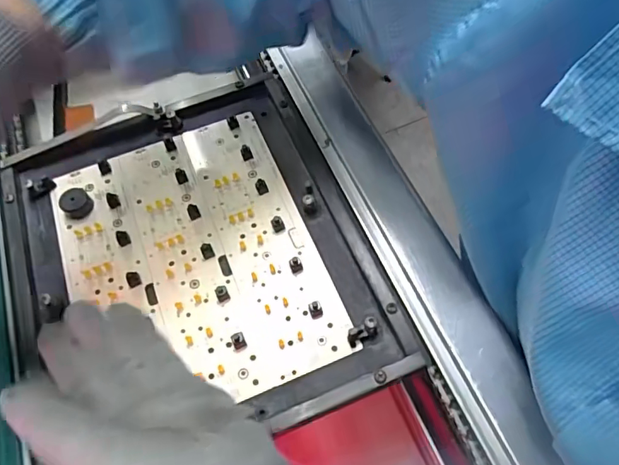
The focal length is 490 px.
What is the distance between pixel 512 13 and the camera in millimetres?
211

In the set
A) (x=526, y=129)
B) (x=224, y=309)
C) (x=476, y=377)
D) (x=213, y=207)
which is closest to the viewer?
(x=526, y=129)

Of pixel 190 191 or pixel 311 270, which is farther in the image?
pixel 190 191

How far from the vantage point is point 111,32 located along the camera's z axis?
0.230m

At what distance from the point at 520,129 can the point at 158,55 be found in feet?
0.602

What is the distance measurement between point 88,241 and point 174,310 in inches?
3.42

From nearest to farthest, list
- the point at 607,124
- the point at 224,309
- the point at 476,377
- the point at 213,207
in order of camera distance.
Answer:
the point at 607,124, the point at 476,377, the point at 224,309, the point at 213,207

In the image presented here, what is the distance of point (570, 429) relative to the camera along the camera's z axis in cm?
23.4

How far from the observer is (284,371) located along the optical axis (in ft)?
1.018

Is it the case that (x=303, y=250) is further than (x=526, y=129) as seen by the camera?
Yes

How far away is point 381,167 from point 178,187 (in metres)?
0.157

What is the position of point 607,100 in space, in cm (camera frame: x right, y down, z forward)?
(11.0, -4.8, 18.2)

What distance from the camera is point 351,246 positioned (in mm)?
349

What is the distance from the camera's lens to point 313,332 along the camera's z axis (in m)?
0.321

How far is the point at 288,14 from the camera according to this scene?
301 millimetres

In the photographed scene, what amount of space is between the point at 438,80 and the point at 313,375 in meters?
0.187

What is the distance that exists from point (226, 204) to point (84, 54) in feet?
0.508

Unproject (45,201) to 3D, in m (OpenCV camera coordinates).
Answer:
(-0.203, -0.024, 0.380)

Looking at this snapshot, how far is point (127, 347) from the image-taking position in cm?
26.1

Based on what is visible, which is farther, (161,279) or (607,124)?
(161,279)

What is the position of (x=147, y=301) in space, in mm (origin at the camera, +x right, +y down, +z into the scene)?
(-110, 47, 336)

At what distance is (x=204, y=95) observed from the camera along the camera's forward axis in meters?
0.408

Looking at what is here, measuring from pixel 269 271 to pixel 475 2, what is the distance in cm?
20.4
